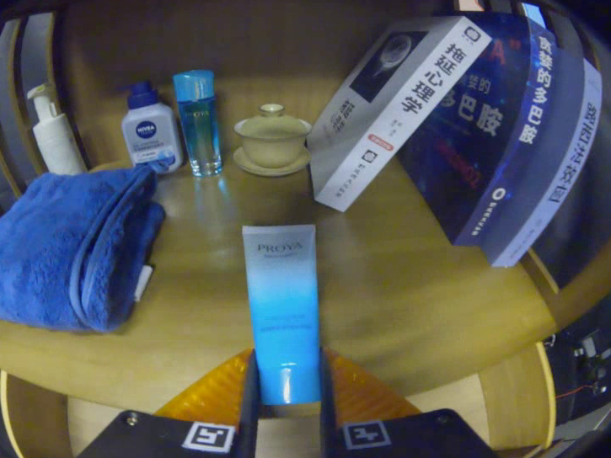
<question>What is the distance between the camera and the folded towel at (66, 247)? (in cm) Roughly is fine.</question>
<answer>roughly 13 cm</answer>
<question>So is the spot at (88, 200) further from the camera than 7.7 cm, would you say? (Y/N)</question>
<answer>Y</answer>
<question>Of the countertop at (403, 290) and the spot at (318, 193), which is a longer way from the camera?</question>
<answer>the spot at (318, 193)</answer>
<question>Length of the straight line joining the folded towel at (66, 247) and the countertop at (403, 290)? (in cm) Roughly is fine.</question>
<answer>roughly 24 cm</answer>
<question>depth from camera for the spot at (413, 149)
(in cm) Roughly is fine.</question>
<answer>roughly 32 cm</answer>
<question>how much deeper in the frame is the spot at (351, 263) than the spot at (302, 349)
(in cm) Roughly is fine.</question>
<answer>roughly 8 cm</answer>
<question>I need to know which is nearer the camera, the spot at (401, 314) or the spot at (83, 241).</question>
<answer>the spot at (83, 241)</answer>
